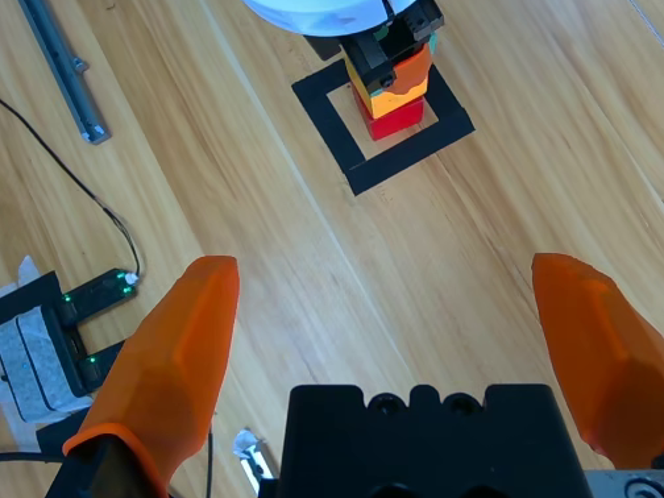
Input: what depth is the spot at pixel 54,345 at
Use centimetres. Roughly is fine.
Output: 38 centimetres.
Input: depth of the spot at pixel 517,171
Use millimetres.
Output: 369 millimetres.
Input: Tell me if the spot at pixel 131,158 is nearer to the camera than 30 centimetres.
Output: No.
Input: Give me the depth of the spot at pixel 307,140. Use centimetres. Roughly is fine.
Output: 39 centimetres.
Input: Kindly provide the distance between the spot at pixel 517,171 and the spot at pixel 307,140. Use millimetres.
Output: 158 millimetres.
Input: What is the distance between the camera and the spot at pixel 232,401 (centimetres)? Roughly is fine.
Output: 38 centimetres.
